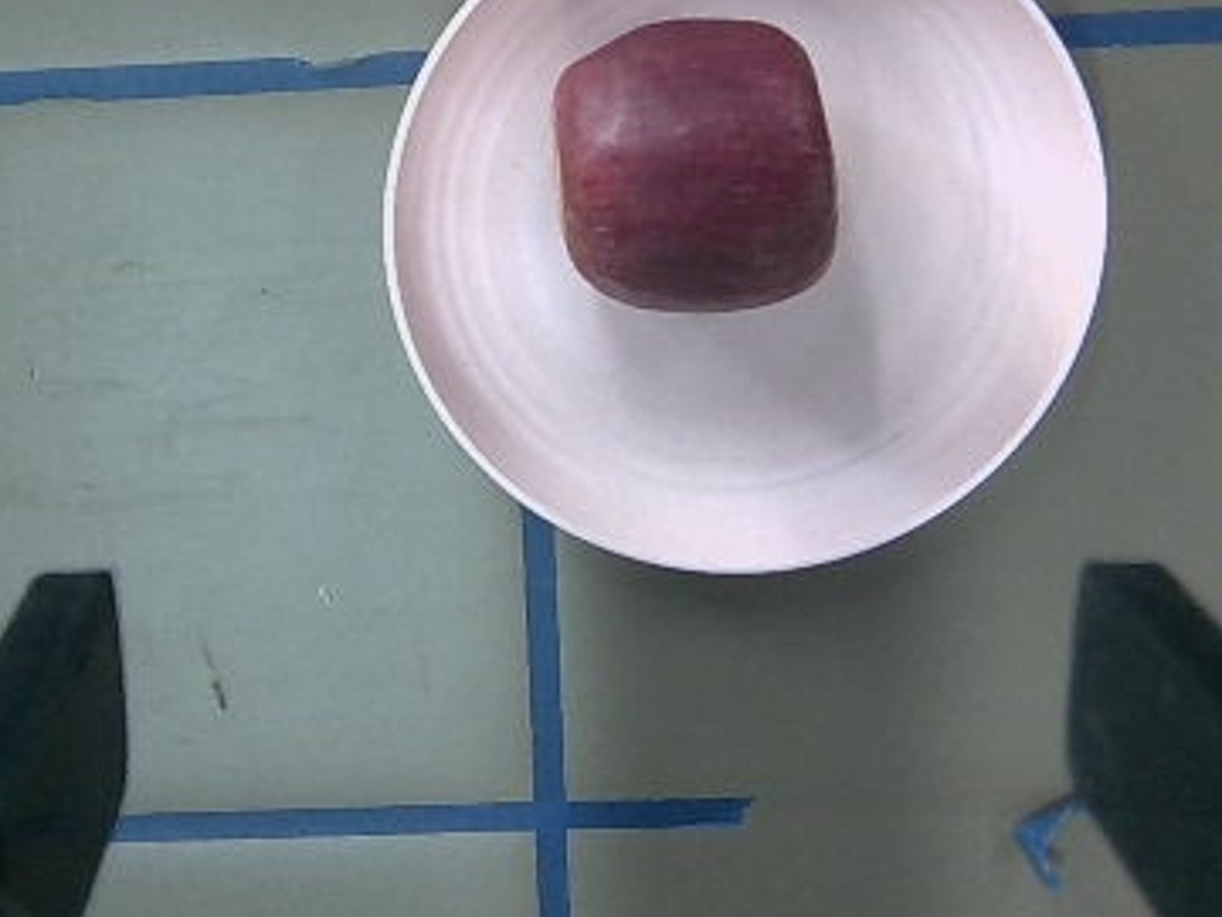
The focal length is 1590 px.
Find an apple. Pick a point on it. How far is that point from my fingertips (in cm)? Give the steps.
Where the fingertips would meet: at (593, 610), depth ≈ 15.9 cm
Apple: at (694, 168), depth ≈ 37.6 cm
Forward = object depth − fingertip depth = 37.6 − 15.9 = 21.7 cm
Right of the fingertips ≈ 3.9 cm
Down from the fingertips ≈ -5.2 cm
Distance = √(forward² + right² + down²) = √(21.7² + 3.9² + (-5.2)²) = 22.7 cm
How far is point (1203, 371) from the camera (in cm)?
46.6
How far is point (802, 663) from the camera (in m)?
0.49
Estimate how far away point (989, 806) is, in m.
0.50
